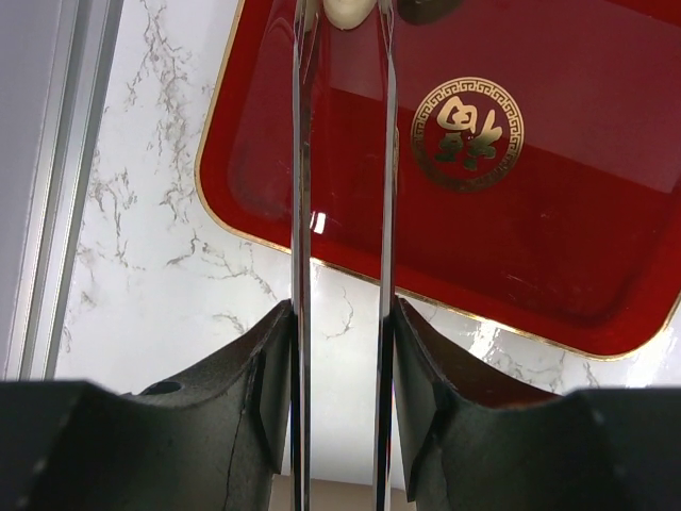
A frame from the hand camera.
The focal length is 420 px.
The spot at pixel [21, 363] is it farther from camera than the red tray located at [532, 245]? Yes.
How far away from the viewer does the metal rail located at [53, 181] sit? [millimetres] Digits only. 227
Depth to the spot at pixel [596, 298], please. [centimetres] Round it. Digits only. 22
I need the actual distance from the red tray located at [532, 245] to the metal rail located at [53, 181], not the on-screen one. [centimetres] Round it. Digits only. 26
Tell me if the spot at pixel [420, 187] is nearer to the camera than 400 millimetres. Yes.
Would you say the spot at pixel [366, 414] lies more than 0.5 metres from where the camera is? No.
